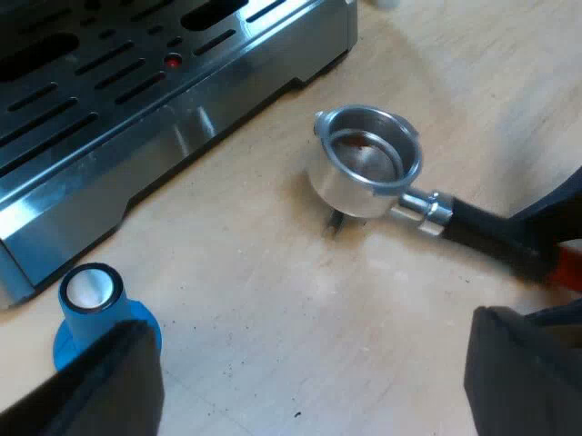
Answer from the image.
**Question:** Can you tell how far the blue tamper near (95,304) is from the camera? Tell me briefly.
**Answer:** 8.7 in or so.

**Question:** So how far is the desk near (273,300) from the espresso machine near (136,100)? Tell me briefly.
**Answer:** Best guess: 5.3 in.

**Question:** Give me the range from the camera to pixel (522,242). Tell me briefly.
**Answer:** Somewhere near 12.9 in.

